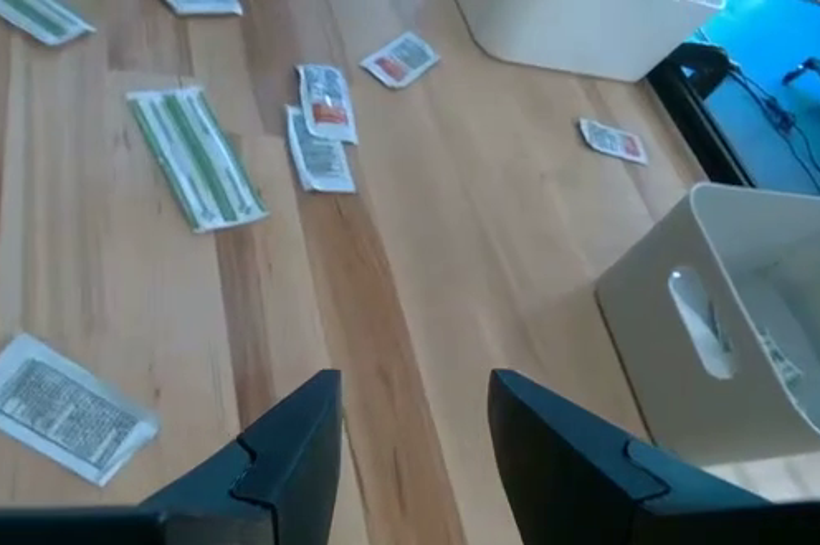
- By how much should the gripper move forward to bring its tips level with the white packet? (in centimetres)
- About 7.4 cm
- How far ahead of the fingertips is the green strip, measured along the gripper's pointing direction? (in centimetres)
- About 18.5 cm
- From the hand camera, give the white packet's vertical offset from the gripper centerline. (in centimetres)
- Down by 5.1 cm
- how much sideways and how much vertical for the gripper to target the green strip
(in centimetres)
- Left by 10.1 cm, up by 2.7 cm
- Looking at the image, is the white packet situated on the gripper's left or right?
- Left
